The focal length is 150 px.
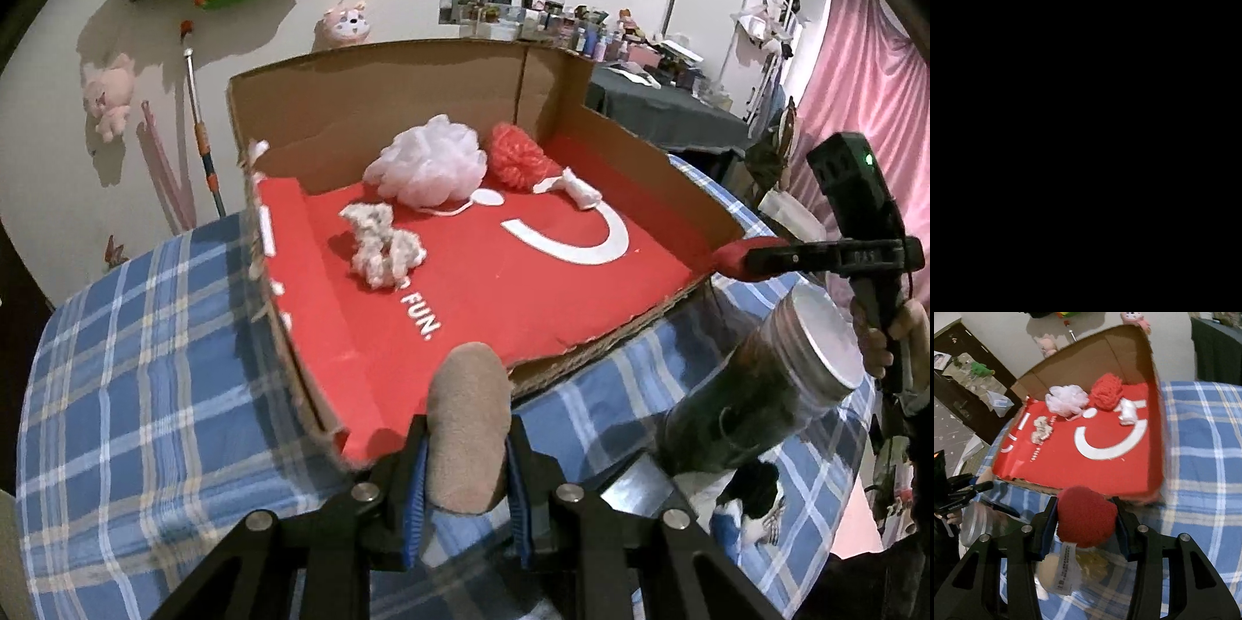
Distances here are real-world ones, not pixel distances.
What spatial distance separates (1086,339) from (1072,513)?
299mm

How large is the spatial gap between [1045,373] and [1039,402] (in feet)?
0.365

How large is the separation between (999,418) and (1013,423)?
47.59 inches

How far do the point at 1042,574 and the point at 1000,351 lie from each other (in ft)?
6.018

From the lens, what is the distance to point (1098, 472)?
21.4cm

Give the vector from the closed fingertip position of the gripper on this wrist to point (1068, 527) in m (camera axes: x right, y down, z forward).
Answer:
(-0.009, 0.006, -0.042)

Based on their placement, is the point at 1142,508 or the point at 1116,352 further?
the point at 1116,352

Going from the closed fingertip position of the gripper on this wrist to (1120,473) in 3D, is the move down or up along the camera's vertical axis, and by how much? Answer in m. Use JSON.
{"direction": "up", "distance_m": 0.024}

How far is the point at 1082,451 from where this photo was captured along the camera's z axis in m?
0.249

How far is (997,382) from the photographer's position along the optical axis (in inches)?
44.81

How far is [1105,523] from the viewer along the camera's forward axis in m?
0.088

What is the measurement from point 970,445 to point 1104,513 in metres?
1.380

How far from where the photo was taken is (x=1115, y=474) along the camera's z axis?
7.85 inches

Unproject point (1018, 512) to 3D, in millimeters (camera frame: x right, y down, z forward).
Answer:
(-139, 94, 260)

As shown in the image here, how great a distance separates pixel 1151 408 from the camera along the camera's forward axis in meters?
0.220

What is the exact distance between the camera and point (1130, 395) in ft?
0.870

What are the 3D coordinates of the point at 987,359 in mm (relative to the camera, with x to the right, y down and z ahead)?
(-1085, -1158, 968)

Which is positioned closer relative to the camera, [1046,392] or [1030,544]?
[1030,544]

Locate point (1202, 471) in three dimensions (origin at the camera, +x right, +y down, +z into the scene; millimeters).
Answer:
(140, 7, 139)

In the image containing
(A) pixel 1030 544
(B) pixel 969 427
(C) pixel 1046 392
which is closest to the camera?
(A) pixel 1030 544

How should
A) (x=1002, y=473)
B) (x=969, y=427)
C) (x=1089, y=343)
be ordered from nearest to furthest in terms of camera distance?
(x=1089, y=343) < (x=1002, y=473) < (x=969, y=427)

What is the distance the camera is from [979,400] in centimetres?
102.6

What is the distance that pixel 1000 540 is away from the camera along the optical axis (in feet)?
0.210

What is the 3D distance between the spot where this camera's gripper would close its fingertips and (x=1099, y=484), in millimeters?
75

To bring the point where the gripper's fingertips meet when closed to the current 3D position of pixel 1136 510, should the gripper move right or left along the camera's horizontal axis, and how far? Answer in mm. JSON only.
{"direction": "right", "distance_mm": 61}

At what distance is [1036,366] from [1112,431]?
10.04 inches

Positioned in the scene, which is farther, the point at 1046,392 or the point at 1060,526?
the point at 1046,392
